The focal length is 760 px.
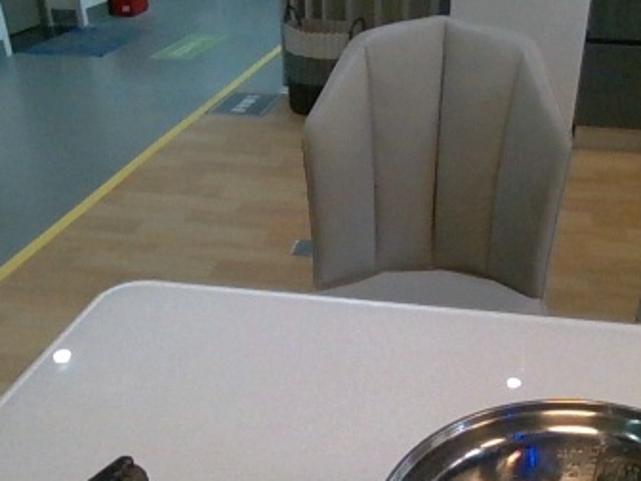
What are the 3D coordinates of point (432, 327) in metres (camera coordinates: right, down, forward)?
(0.119, 0.092, 0.799)

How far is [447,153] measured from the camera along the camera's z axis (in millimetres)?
1465

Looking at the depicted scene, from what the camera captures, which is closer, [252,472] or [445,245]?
[252,472]

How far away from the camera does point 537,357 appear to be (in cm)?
73.8

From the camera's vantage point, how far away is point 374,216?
150.7 cm

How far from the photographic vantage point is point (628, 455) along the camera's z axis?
0.422 metres

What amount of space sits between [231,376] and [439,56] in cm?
89.0

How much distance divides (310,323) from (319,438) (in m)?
0.191

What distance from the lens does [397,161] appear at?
4.836ft

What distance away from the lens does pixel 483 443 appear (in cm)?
41.7

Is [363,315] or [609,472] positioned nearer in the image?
[609,472]

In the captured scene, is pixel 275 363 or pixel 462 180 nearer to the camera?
pixel 275 363

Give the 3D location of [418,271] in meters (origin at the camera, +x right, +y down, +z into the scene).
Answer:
(0.200, 0.064, 1.532)

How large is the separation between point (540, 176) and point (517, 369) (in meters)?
0.691

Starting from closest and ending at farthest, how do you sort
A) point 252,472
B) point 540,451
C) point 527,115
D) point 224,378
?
1. point 540,451
2. point 252,472
3. point 224,378
4. point 527,115

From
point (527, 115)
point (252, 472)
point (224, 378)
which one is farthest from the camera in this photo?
point (527, 115)

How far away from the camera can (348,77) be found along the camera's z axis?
55.33 inches

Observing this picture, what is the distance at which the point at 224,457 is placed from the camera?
2.072 feet

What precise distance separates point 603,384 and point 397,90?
0.856 metres

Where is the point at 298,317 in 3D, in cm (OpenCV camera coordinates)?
(-2.3, 8.4, 82.9)

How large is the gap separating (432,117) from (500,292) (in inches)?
14.02

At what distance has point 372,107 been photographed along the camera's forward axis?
1.437 meters

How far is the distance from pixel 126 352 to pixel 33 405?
0.108 m
